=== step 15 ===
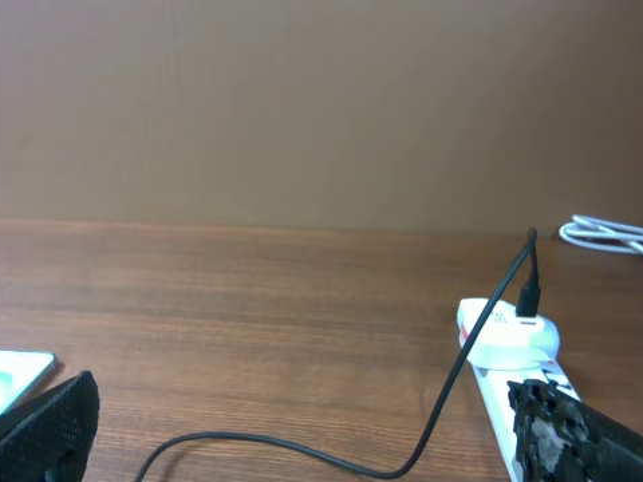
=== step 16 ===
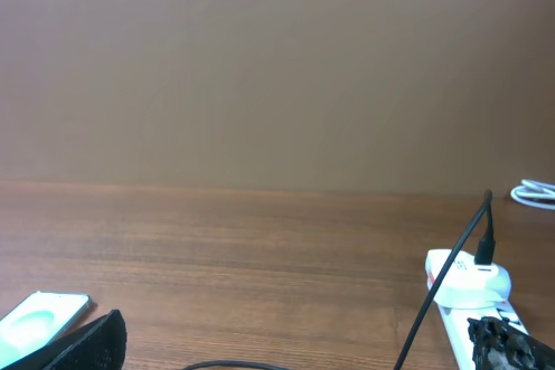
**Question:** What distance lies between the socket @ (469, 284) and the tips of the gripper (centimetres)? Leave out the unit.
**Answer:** 28

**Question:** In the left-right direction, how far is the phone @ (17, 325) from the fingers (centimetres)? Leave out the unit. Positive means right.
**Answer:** -27

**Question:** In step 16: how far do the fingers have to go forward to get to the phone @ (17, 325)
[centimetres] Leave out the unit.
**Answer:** 18

